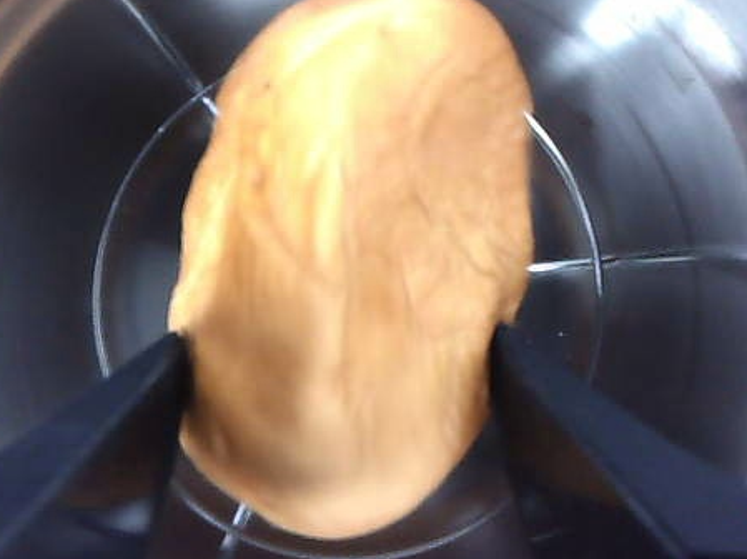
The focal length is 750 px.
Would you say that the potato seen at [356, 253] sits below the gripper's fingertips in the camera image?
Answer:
no
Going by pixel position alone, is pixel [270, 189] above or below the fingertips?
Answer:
above
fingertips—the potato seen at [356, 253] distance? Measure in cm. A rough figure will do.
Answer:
3
